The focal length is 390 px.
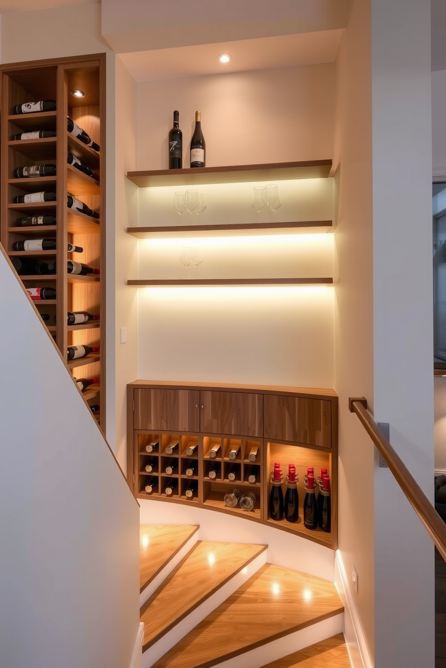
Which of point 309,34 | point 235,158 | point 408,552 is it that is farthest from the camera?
point 235,158

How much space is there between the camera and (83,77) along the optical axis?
7.84 feet

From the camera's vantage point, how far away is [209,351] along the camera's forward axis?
2.65m

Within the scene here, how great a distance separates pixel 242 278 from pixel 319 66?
1409 millimetres

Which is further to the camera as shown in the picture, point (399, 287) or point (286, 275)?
point (286, 275)

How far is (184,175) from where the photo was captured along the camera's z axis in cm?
245

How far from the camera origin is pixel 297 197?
250 cm

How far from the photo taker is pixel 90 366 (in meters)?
2.56

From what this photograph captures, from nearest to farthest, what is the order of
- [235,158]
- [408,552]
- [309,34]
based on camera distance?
[408,552] < [309,34] < [235,158]

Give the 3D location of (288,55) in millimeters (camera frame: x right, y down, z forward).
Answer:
(398, -1698, 2352)

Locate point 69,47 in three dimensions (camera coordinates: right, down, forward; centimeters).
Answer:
(-92, -172, 232)

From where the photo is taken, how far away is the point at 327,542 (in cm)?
223

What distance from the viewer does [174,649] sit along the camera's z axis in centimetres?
187

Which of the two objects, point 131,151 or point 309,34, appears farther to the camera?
point 131,151

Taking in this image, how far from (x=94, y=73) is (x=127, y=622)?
2848mm

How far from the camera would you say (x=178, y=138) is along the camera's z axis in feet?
8.31

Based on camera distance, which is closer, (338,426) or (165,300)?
(338,426)

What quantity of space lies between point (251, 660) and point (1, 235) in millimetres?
2631

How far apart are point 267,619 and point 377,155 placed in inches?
87.5

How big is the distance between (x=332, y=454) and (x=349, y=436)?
1.34 ft

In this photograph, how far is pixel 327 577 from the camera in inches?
89.4

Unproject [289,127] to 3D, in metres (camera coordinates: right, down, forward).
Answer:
(0.43, -1.34, 2.49)

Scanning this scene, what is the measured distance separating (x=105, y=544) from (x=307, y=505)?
1570 millimetres
